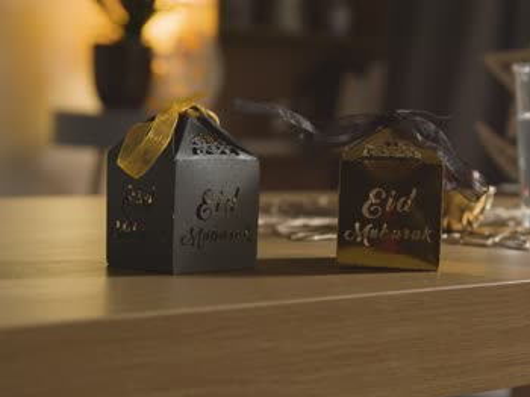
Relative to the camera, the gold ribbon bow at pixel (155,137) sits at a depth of 0.860 metres.
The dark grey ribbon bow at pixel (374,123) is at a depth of 0.927 metres.
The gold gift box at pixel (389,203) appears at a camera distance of 0.890 metres.
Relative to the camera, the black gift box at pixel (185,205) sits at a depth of 0.850 metres.
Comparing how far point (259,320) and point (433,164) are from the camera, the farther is point (433,164).
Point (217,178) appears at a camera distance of 0.862 metres.
